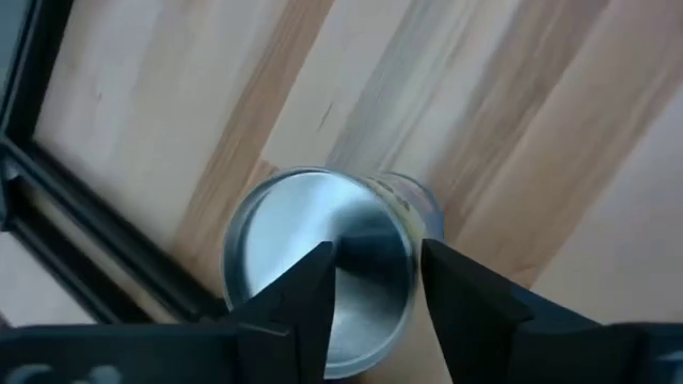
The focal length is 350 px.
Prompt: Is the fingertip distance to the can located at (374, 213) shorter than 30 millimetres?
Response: Yes.

